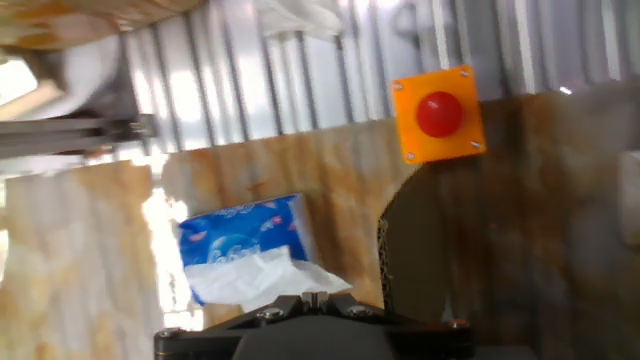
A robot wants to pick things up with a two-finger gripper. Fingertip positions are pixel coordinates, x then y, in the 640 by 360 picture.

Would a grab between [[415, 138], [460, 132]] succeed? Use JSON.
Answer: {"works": false, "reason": "too_narrow"}

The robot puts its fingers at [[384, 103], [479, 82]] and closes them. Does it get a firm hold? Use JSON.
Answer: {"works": true}

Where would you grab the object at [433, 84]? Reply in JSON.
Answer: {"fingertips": [[387, 125], [483, 106]]}

